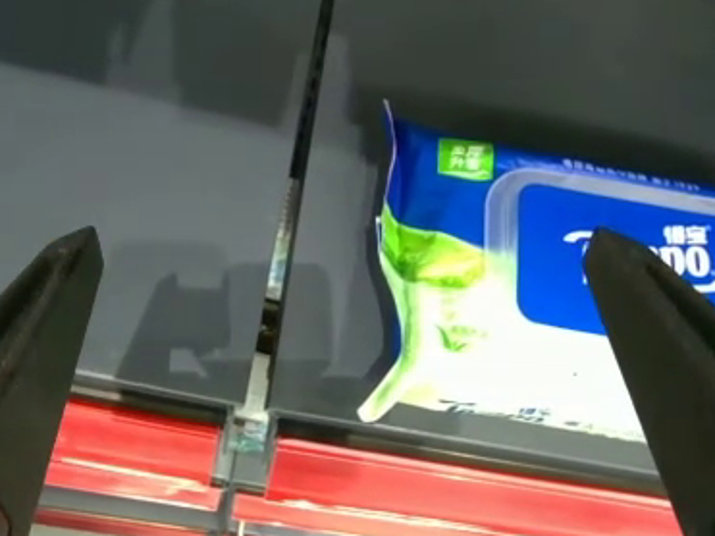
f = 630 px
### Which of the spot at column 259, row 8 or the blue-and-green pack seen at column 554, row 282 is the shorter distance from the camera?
The blue-and-green pack seen at column 554, row 282 is nearer the lens.

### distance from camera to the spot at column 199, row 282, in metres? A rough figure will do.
It's roughly 0.25 metres from the lens.

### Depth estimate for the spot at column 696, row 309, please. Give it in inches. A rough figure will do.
It's about 4 inches away.

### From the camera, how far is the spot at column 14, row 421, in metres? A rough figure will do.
About 0.08 metres.

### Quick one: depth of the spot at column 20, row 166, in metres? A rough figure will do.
0.25 metres.

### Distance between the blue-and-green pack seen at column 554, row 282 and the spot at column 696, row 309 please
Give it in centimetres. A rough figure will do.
That's roughly 13 centimetres.

